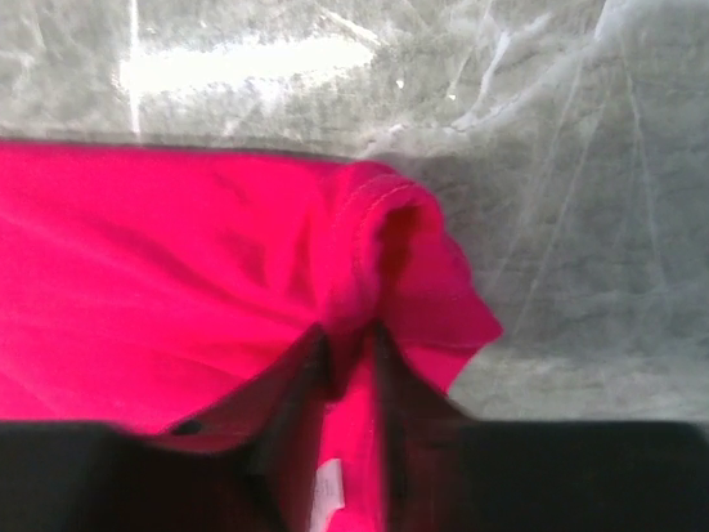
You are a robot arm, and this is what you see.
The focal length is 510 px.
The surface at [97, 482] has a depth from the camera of 1.2 in.
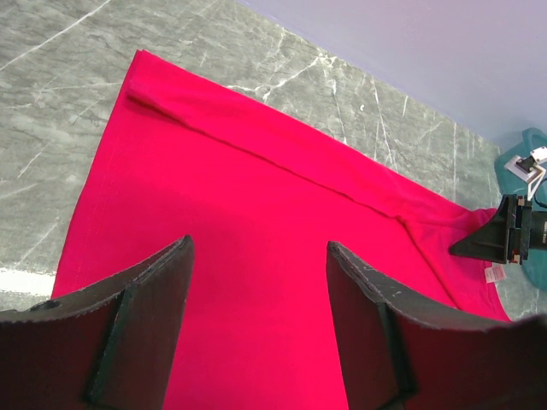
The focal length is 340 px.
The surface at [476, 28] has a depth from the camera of 20.6 in.
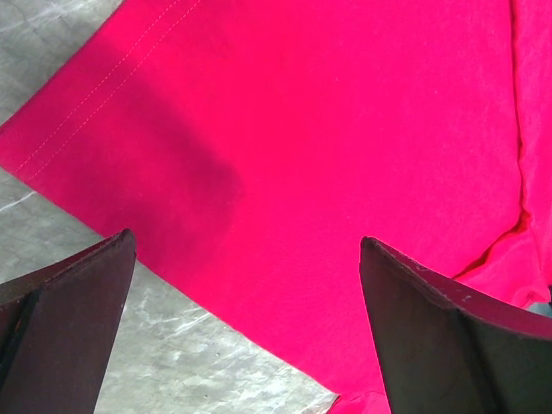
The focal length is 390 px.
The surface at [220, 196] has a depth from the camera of 9.0 in.
